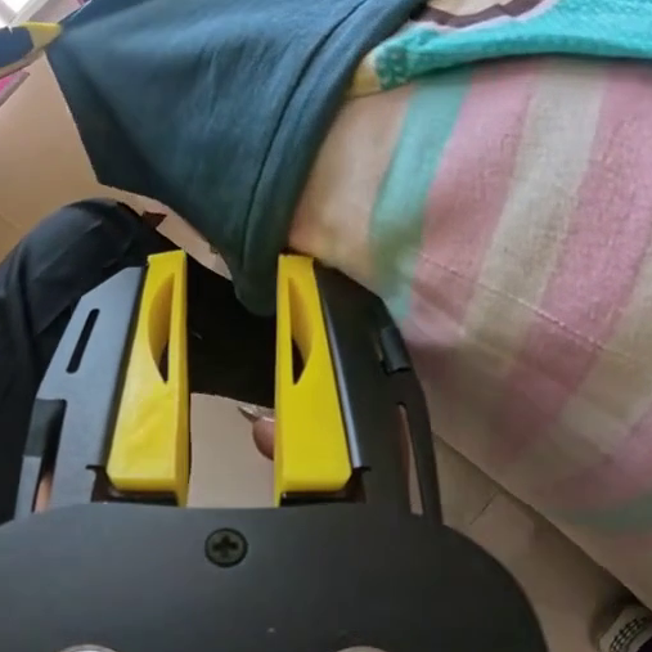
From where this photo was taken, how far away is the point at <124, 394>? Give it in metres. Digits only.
0.068

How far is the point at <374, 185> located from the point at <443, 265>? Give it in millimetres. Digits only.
37

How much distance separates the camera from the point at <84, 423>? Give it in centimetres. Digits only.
6.1

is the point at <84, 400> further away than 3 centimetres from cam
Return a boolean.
True

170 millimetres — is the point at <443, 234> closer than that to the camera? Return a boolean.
True

